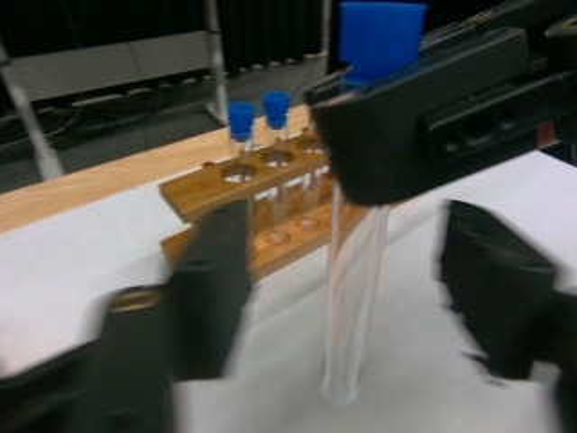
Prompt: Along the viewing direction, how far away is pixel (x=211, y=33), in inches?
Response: 64.5

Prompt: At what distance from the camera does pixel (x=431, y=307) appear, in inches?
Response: 10.7

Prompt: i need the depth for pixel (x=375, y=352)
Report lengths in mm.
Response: 245

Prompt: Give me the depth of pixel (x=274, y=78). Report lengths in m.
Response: 2.315

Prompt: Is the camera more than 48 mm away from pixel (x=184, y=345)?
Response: yes

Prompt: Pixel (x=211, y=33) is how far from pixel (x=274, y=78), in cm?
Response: 72.1

